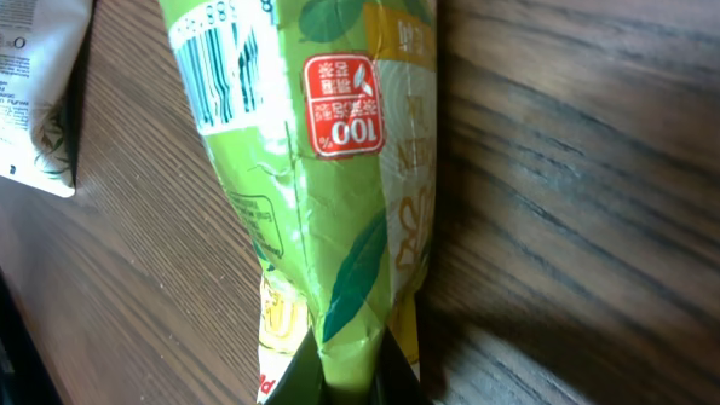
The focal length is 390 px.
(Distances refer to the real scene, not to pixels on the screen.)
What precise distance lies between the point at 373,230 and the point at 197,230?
0.128 metres

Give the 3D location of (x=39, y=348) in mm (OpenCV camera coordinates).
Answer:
(-292, 133, 347)

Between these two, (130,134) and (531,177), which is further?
(130,134)

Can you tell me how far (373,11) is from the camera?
0.072 meters

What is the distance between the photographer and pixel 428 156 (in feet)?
0.285

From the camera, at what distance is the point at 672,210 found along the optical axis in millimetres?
78

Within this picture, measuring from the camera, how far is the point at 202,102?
7.9 cm

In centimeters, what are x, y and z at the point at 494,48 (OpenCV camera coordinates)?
(3.2, -3.7, 9.4)

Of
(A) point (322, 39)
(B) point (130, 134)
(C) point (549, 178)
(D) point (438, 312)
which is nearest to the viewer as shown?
(A) point (322, 39)

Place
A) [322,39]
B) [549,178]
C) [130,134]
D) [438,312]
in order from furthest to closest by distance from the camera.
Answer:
1. [130,134]
2. [438,312]
3. [549,178]
4. [322,39]

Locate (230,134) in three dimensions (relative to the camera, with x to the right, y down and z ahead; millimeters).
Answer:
(-25, -13, 76)

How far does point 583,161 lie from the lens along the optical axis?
0.086 metres

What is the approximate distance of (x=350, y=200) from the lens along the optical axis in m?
0.072

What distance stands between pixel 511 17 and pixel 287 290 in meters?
0.084

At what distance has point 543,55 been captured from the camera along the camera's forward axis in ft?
0.288

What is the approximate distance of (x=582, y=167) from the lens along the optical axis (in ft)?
0.282

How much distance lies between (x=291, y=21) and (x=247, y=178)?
30mm

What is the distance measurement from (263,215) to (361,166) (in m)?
0.022

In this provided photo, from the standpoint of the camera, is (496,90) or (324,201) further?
(496,90)

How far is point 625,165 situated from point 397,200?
0.048 meters

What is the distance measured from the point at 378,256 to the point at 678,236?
0.194 feet

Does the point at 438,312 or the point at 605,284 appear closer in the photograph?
the point at 605,284

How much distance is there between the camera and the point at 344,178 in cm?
7.1
